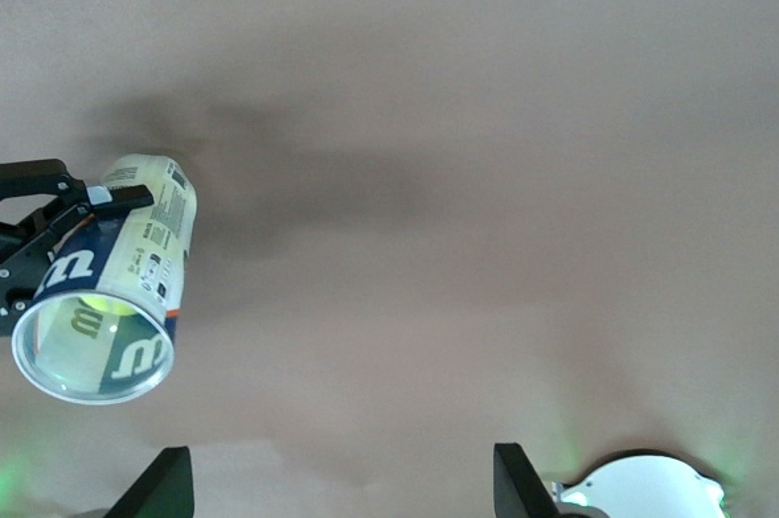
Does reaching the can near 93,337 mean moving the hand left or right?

left

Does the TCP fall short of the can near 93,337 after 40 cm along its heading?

nope

